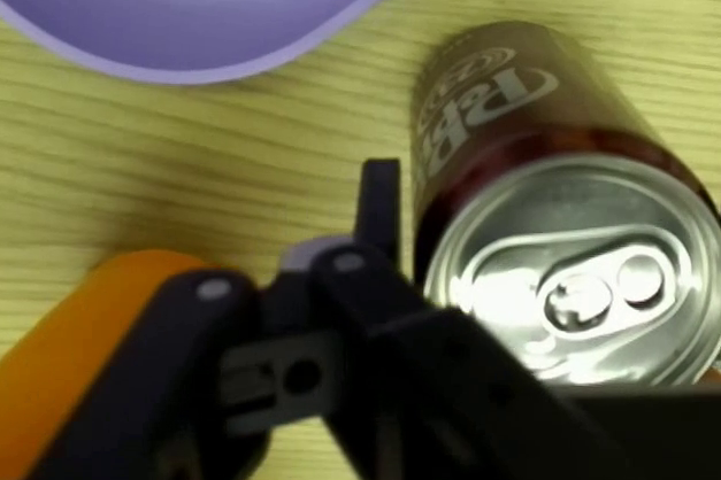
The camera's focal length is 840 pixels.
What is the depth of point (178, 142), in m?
0.243
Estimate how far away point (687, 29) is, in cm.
23.3
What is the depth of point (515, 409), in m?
0.086
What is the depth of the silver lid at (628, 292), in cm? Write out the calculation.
Physical size ≈ 4.8 cm
Endpoints: (484, 188), (714, 355)
Size in pixels = √((714 − 484)² + (355 − 188)²) = 284 px
Distance = focal length × physical size / size in pixels = 840 × 4.8 / 284 = 14.2 cm
